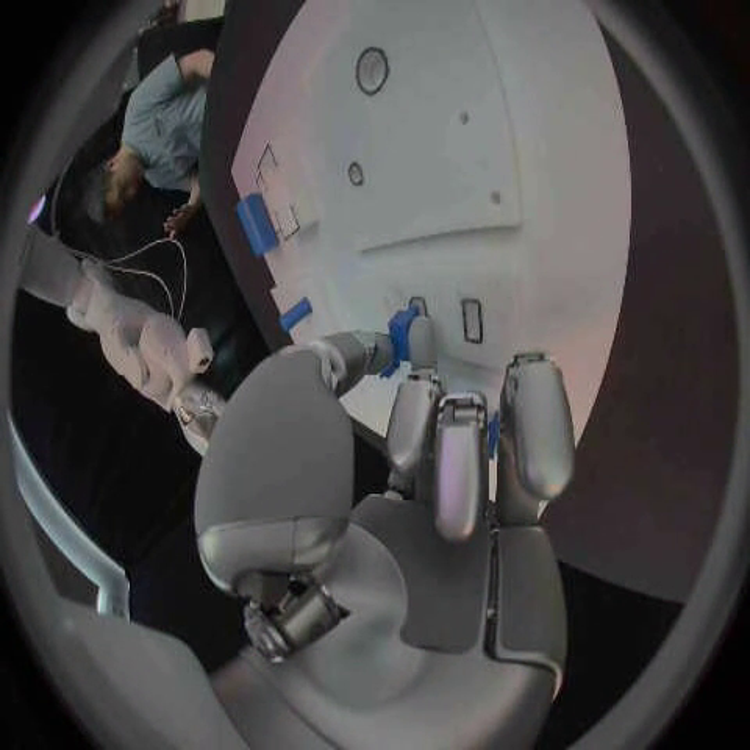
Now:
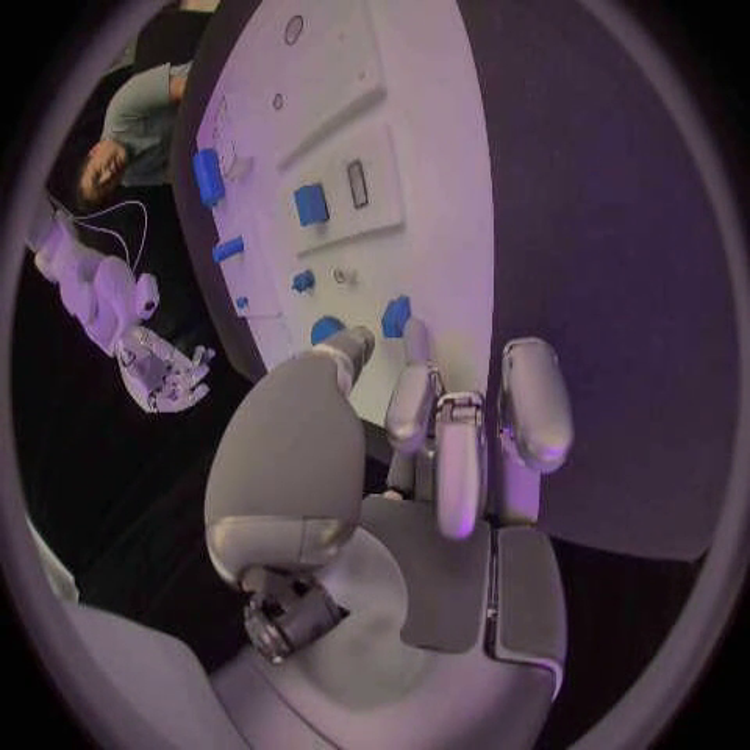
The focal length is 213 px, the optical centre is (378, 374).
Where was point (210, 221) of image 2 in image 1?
[260, 261]
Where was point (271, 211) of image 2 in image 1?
[348, 290]
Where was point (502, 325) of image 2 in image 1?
[579, 453]
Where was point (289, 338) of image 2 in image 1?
[365, 394]
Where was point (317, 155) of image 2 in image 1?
[418, 262]
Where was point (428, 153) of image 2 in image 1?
[554, 317]
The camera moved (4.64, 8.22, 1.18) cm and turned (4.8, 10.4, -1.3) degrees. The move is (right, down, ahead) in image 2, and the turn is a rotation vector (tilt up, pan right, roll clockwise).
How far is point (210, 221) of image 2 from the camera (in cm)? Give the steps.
In image 1: (260, 261)
Lens distortion: too large to triangulate
Depth ~ 26.3 cm
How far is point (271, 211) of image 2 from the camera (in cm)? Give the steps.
In image 1: (348, 290)
Lens distortion: too large to triangulate
Depth ~ 17.1 cm
